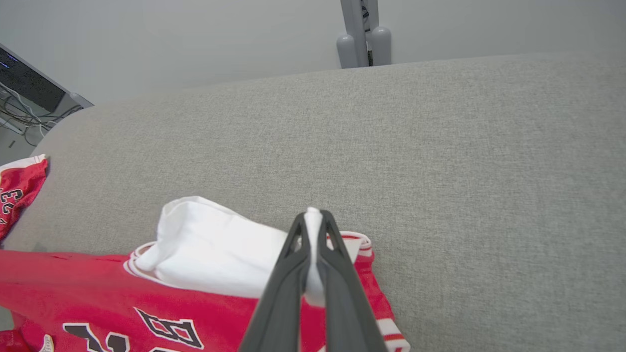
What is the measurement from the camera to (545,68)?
0.242 m

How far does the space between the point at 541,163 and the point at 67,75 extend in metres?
1.171

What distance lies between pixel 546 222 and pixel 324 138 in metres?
0.190

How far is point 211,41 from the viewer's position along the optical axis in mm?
581

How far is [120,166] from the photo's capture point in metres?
0.332

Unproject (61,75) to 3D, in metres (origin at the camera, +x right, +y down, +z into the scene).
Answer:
(-0.821, -0.327, 0.770)

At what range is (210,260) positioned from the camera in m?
0.117

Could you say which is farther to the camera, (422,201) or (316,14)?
(316,14)

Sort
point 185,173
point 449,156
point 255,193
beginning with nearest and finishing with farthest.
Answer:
1. point 449,156
2. point 255,193
3. point 185,173

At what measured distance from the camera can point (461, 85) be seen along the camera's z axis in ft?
0.831

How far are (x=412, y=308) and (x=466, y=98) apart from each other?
20.0 centimetres

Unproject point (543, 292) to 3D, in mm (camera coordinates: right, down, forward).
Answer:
(146, 74, 153)

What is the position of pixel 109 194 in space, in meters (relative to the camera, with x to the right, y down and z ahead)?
(-0.258, 0.024, 0.309)

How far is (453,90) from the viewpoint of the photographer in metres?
0.253

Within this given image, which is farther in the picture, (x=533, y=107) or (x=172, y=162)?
(x=172, y=162)

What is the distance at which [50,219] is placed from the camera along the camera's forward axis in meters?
0.327

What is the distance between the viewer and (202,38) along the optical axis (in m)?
0.577

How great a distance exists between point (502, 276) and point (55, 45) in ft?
3.491

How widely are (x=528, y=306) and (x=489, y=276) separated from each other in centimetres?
2.6

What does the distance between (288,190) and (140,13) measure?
0.603m

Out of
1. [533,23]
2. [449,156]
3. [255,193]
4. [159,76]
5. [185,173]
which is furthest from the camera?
[159,76]

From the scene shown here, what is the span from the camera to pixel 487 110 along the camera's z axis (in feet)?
0.757

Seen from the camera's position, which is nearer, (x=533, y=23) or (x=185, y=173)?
(x=185, y=173)
